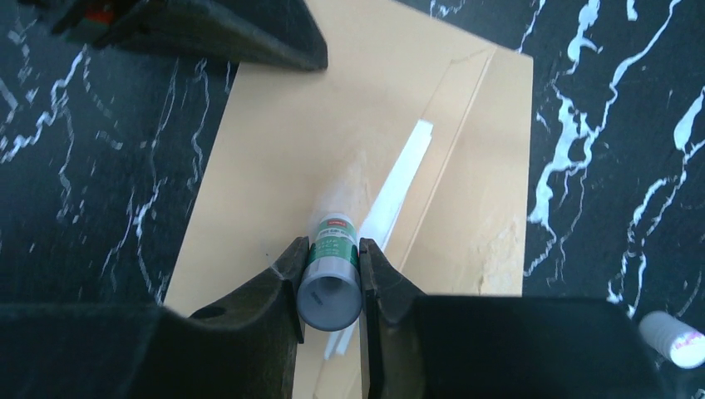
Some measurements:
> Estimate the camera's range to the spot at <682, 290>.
Depth: 19.5 centimeters.
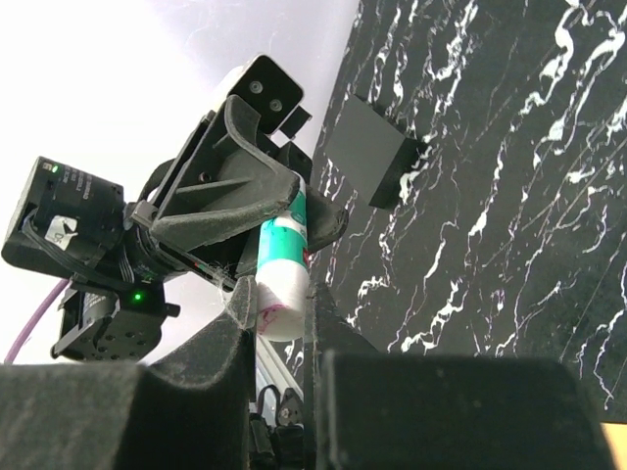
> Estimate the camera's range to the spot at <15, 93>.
Depth: 56.6 centimeters.
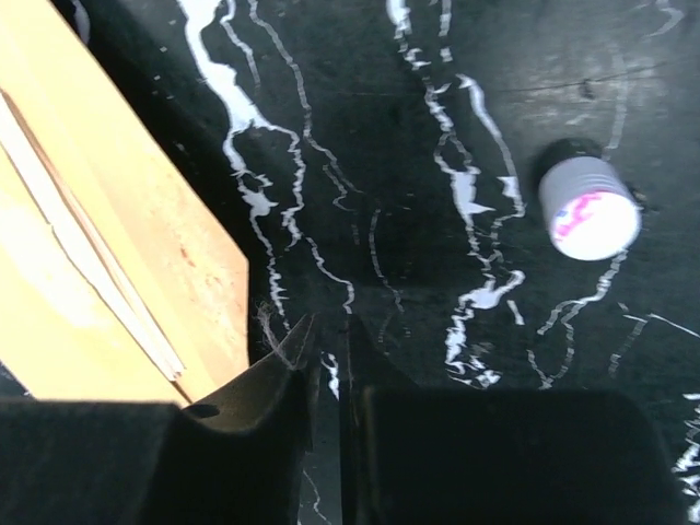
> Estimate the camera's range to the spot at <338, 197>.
Depth: 14.8 centimeters.
